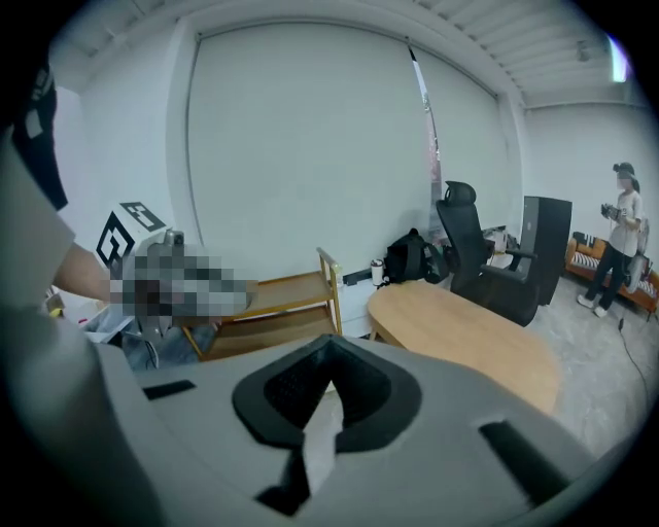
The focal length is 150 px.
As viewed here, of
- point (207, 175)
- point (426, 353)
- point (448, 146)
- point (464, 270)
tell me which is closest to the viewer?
point (426, 353)

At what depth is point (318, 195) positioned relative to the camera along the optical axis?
0.92 m

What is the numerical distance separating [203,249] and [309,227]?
0.68 meters

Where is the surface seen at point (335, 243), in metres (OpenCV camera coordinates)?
(0.022, -0.105, 1.038)

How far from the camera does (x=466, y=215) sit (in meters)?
0.89

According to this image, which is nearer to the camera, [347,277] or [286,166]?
[286,166]

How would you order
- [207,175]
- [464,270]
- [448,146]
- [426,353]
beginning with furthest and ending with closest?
[448,146] → [464,270] → [207,175] → [426,353]

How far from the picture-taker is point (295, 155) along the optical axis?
0.81 m

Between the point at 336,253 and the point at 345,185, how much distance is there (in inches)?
17.99

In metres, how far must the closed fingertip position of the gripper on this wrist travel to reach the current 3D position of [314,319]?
0.77

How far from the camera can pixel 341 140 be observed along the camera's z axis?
2.795 feet

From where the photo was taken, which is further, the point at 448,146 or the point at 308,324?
the point at 448,146

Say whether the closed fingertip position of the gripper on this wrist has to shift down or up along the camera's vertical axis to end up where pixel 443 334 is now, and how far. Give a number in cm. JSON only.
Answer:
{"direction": "down", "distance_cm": 27.4}

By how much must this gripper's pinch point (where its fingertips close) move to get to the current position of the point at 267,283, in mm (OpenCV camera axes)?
(-344, 81, 692)

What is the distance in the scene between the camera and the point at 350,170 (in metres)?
0.93

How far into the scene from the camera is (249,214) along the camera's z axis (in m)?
0.83

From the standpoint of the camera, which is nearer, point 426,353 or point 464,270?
point 426,353

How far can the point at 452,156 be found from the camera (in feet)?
3.37

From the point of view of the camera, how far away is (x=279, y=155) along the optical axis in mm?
788

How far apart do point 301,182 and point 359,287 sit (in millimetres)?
833

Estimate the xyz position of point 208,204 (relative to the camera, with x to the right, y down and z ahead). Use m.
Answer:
(-0.724, -0.321, 0.742)

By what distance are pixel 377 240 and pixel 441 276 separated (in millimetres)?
509

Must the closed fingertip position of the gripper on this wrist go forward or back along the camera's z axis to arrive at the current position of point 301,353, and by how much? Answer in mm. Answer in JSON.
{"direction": "back", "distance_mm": 31}

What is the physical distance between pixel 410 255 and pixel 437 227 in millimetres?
631

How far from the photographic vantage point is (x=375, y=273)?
1.10 metres

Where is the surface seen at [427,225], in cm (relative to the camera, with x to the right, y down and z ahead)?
(85.4, -29.4, 123.8)

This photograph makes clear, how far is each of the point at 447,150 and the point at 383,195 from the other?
0.80 metres
